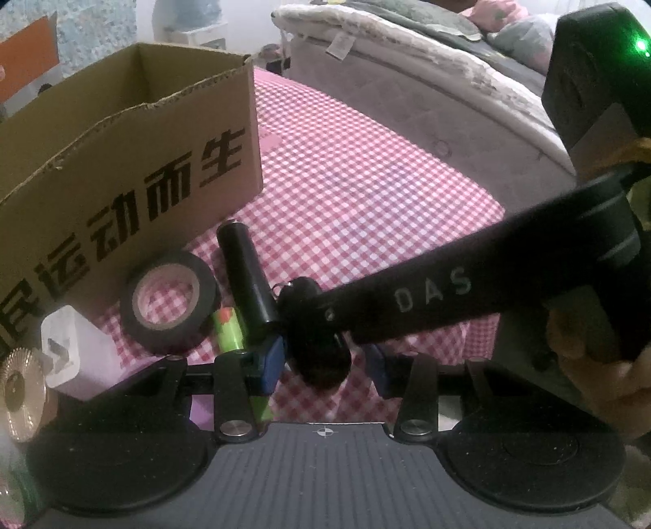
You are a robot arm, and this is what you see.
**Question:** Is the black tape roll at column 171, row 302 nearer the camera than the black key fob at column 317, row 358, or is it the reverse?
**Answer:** the black key fob

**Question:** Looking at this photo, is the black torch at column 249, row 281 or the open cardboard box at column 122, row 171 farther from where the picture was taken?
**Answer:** the black torch

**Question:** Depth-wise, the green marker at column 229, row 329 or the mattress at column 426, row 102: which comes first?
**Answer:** the green marker

